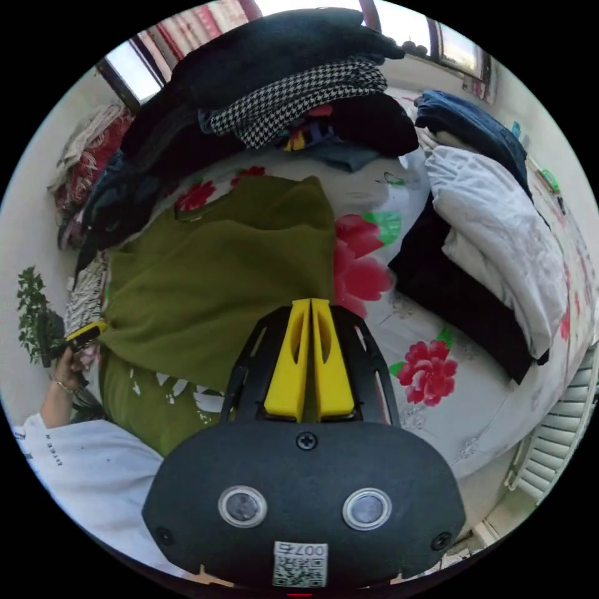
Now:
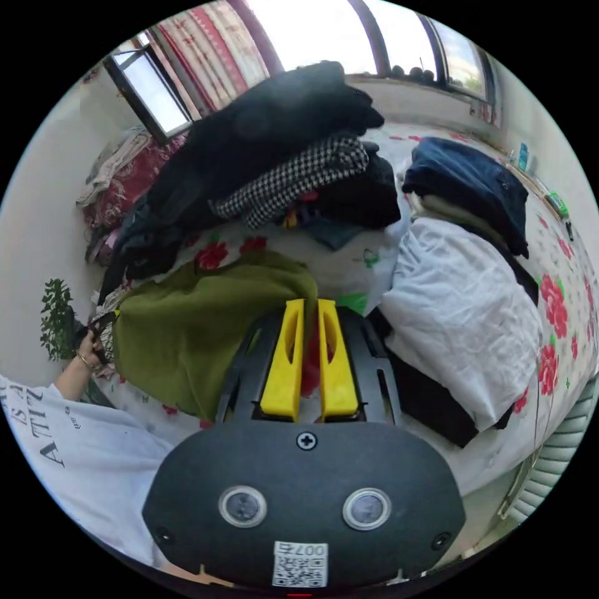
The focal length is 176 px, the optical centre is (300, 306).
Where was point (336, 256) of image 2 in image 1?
[354, 177]
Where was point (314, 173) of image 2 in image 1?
[328, 87]
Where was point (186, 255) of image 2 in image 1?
[165, 204]
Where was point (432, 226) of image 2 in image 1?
[456, 151]
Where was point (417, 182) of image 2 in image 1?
[432, 116]
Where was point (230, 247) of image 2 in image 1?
[218, 183]
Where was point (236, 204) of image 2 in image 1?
[233, 117]
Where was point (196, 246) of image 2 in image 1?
[177, 193]
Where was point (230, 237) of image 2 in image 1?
[218, 175]
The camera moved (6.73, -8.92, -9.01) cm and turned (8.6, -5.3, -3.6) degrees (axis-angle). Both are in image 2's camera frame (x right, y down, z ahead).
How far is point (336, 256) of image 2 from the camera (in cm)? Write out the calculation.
Match in image 1: (354, 177)
Lens distortion: too large to triangulate
Depth ≈ 40.5 cm
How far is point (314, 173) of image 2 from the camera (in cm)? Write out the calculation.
Match in image 1: (328, 87)
Lens distortion: too large to triangulate
Depth ≈ 29.2 cm
